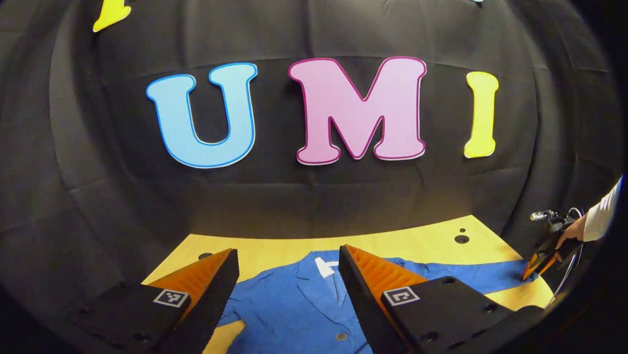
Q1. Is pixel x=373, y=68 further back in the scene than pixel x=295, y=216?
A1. No

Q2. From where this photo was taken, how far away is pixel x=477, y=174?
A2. Roughly 61.7 centimetres

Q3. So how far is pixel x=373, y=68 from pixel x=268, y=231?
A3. Roughly 62.1 centimetres

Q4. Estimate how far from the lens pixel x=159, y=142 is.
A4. Roughly 55.6 centimetres

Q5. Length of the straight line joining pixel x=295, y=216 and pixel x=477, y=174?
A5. Roughly 62.2 centimetres

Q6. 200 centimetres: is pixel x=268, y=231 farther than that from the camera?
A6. No

